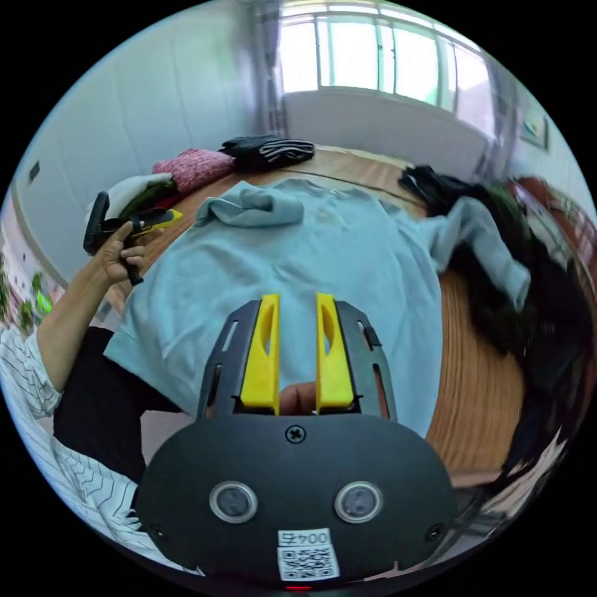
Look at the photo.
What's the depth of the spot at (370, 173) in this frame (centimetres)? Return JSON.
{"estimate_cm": 73.4}
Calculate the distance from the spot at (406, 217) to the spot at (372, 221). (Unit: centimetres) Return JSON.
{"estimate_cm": 13.5}
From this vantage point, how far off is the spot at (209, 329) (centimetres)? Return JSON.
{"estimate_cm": 28.0}
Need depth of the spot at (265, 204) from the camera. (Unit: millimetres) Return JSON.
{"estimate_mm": 419}
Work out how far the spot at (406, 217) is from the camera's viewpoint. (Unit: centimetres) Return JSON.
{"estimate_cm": 46.6}
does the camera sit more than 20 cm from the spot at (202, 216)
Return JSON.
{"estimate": true}
